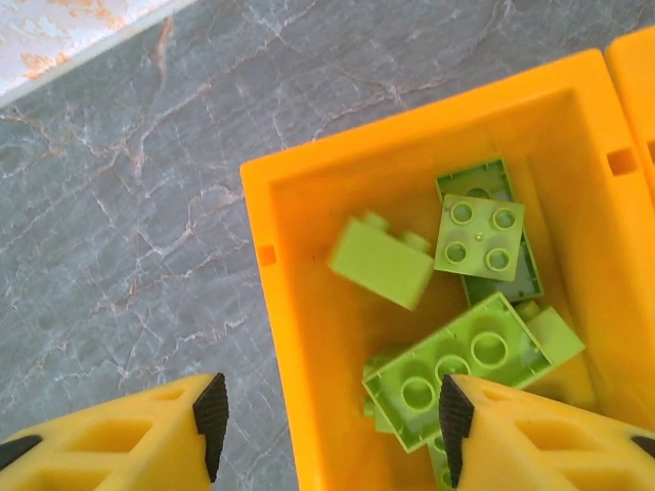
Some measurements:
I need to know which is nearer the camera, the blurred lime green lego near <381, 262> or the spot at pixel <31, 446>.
The spot at pixel <31, 446>, it seems.
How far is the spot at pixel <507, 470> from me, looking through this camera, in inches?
The spot at pixel <507, 470> sits about 2.4 in away.
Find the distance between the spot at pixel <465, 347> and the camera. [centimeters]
15.1 cm from the camera.
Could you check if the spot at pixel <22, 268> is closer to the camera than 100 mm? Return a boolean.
false
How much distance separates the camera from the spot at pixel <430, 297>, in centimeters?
About 19.5 cm from the camera.
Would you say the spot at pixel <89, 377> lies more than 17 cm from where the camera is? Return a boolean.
true
